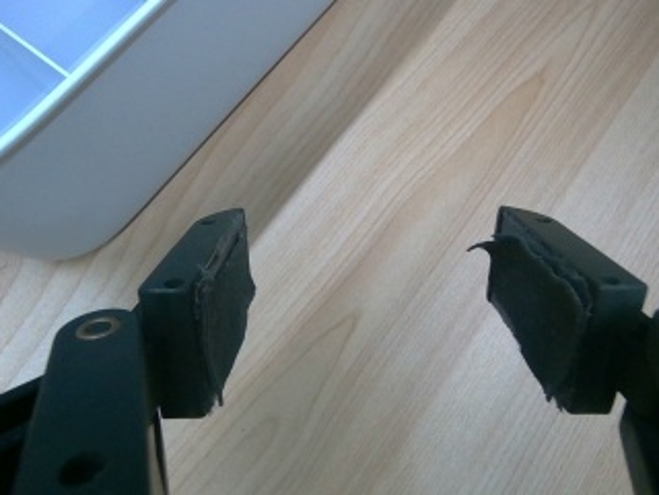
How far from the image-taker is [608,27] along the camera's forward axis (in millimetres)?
214

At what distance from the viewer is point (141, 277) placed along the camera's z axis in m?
0.18

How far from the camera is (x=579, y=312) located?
0.240 ft

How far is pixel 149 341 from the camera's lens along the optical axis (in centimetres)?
7.6

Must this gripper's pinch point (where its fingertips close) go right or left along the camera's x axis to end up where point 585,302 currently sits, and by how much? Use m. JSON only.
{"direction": "right", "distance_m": 0.035}

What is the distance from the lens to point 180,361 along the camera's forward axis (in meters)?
0.08

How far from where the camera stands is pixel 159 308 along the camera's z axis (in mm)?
74

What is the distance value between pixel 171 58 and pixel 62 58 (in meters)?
0.09

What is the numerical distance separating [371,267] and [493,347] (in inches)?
2.24

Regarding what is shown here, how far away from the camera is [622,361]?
0.07 m

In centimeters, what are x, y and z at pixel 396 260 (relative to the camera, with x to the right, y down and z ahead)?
(2.7, 0.5, 18.2)

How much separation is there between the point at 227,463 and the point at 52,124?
0.404 ft

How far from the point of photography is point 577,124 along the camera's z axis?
19.9 centimetres

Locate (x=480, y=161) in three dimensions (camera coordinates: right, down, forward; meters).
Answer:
(0.066, -0.037, 0.194)

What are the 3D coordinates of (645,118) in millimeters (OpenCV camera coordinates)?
(146, -59, 201)

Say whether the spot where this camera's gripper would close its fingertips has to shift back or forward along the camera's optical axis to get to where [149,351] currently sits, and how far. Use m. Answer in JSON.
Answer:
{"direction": "back", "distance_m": 0.032}

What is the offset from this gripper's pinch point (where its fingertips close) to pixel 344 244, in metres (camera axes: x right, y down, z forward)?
(-0.001, 0.003, 0.076)

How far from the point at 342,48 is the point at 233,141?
6.8 cm

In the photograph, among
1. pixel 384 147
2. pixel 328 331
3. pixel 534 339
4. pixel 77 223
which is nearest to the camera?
pixel 534 339

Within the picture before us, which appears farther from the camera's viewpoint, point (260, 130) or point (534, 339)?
point (260, 130)

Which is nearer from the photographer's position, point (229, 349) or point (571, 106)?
point (229, 349)

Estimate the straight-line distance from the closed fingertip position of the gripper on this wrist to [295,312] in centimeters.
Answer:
7.7

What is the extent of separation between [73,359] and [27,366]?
131mm

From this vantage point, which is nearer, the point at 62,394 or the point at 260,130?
the point at 62,394

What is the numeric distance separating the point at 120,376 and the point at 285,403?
0.369 ft

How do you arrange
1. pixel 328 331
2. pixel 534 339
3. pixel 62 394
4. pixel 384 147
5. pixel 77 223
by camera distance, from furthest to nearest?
pixel 384 147 → pixel 328 331 → pixel 77 223 → pixel 534 339 → pixel 62 394

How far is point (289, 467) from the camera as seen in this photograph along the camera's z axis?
16.1 centimetres
